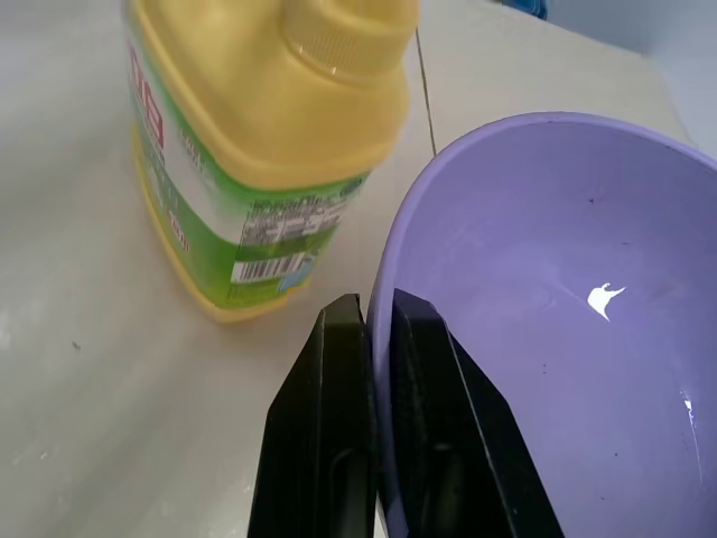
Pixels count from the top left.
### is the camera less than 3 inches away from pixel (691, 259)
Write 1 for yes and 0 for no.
0

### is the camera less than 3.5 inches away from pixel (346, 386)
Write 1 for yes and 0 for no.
1

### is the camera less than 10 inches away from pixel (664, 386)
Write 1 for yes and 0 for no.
1

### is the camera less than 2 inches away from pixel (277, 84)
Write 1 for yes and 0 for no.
0

